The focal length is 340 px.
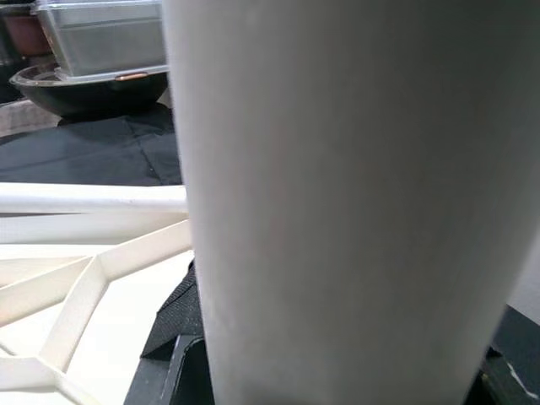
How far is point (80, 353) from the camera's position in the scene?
0.196 m

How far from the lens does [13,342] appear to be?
0.201 metres

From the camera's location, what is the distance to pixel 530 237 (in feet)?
0.167

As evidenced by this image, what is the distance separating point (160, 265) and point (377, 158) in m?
0.242

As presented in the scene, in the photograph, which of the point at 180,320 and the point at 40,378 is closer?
the point at 180,320

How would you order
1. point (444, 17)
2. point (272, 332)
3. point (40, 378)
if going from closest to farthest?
point (444, 17)
point (272, 332)
point (40, 378)

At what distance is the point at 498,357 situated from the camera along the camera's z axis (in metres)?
0.062

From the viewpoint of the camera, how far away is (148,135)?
0.529 meters

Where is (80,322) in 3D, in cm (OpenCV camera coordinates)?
(-11.7, 7.7, 21.3)

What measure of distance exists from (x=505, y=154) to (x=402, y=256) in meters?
0.018

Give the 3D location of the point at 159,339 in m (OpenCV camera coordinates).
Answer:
(-0.021, 0.027, 0.065)

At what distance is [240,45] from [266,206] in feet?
0.067

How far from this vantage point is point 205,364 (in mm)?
64

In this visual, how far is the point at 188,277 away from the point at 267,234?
0.134 feet

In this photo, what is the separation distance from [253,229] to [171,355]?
3.2 cm

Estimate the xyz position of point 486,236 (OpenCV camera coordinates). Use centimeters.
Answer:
(3.0, 0.5, 4.6)

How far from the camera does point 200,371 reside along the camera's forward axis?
6.3 cm

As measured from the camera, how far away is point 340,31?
3.7 cm

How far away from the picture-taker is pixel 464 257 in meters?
0.047

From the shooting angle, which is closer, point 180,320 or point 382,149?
point 382,149

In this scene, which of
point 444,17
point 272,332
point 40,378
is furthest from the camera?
point 40,378
